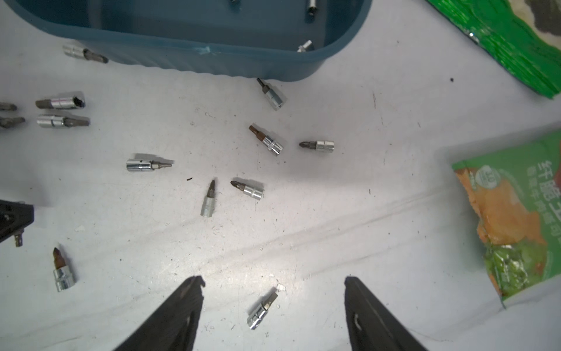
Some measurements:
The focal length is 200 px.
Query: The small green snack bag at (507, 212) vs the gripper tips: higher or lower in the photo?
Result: higher
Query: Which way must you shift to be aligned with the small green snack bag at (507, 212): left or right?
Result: right
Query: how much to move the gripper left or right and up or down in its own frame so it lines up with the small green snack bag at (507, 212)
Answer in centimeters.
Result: right 21.3 and down 2.1
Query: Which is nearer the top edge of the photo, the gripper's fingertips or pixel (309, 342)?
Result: the gripper's fingertips
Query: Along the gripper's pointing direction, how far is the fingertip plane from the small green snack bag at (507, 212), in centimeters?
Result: 8.6
